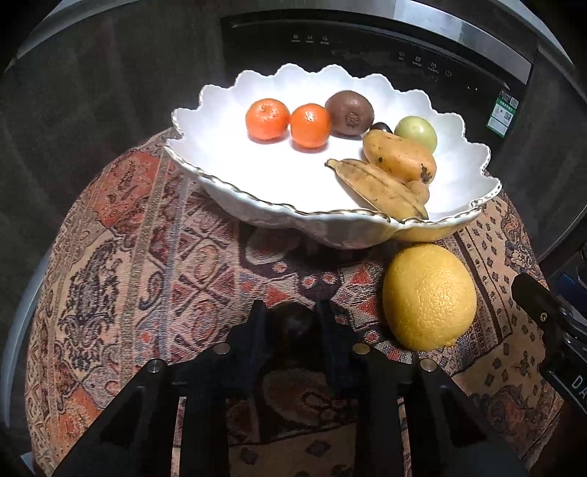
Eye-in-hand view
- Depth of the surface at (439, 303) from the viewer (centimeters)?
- The range from the camera to the surface at (439, 303) is 8.6cm.
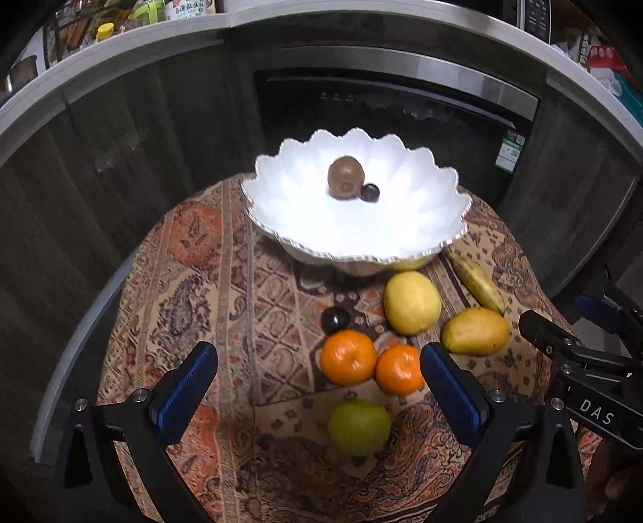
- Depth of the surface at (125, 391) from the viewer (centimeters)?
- The range from the camera to the surface at (125, 391) is 18.8cm.
